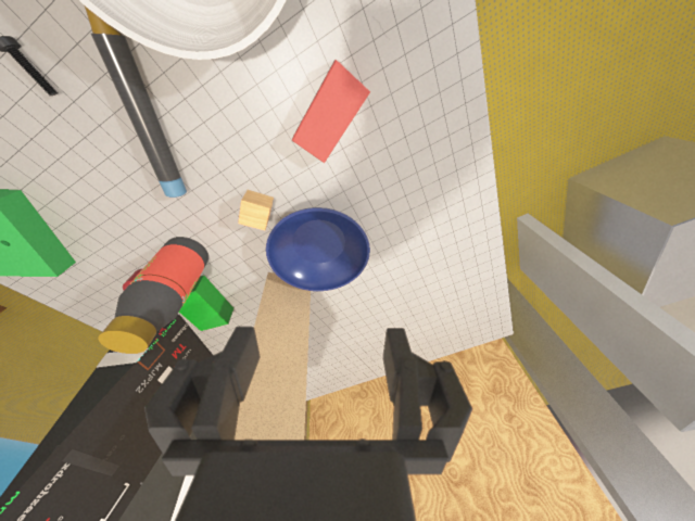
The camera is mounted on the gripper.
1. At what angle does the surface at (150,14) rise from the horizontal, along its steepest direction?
~55°
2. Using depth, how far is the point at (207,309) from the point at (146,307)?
~9.7cm
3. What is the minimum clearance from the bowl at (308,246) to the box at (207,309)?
~9.1cm
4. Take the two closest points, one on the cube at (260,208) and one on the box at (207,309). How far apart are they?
~10.3cm
